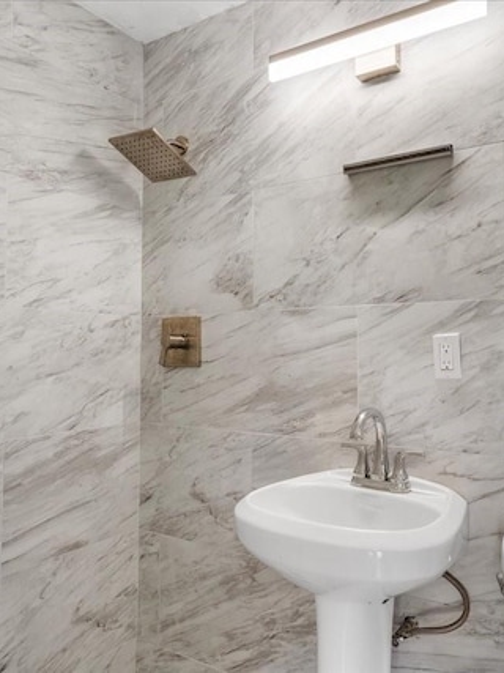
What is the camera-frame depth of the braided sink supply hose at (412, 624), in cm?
122.4
